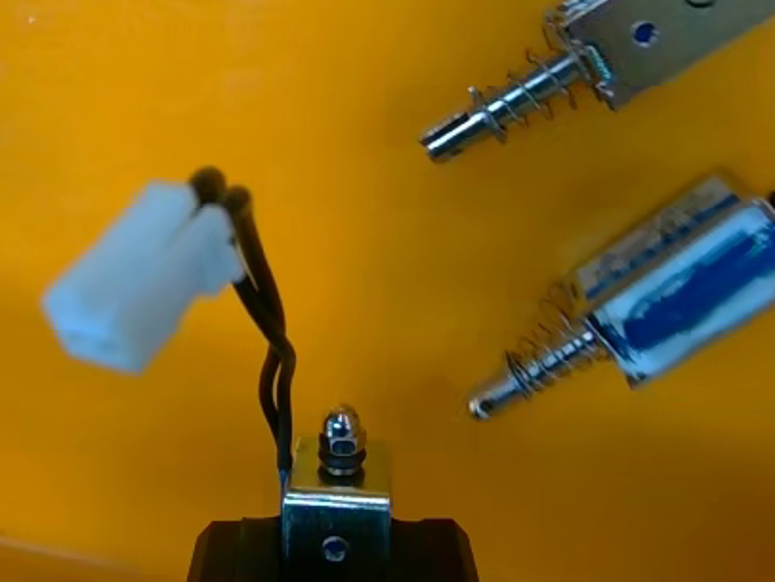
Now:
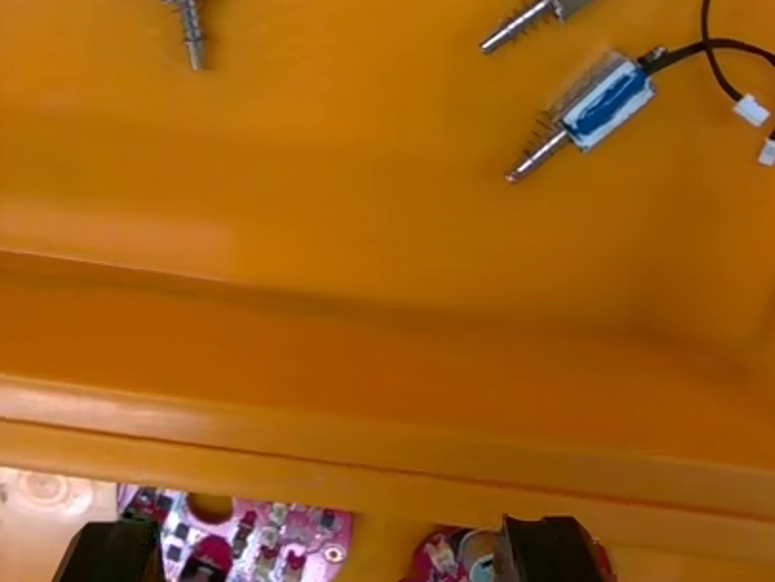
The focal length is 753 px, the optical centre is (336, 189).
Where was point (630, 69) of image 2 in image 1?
[758, 225]
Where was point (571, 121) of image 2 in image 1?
[614, 319]
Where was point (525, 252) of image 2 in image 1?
[498, 534]
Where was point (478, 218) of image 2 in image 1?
[408, 466]
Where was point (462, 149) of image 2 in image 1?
[383, 339]
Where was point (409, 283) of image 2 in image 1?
hidden
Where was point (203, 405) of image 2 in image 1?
out of view
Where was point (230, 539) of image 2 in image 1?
out of view
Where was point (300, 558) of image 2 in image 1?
out of view
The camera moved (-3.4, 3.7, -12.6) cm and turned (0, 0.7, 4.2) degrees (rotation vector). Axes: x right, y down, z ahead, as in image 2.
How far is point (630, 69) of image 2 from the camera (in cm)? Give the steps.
Match in image 1: (758, 225)
Lens distortion: small
Corrected for the turn = (758, 225) rotated by (0, -0.7, -4.2) degrees = (747, 194)
Shift in y = 194 - 69 = 125 px
Pixels from centre = 194 - 189 = 5 px
Depth = (focal length * move down - pixels from centre * move ahead) / shift = (753 * 3.7 - 5 * (-12.6)) / 125 = (2786.1 - (-63)) / 125 = 2849.1 / 125 = 22.8 cm
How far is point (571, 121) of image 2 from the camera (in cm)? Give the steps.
Match in image 1: (614, 319)
Lens distortion: small
Corrected for the turn = (614, 319) rotated by (0, -0.7, -4.2) degrees = (612, 298)
Shift in y = 298 - 121 = 177 px
Pixels from centre = 298 - 189 = 109 px
Depth = (focal length * move down - pixels from centre * move ahead) / shift = (753 * 3.7 - 109 * (-12.6)) / 177 = (2786.1 - (-1373.4)) / 177 = 4159.5 / 177 = 23.5 cm
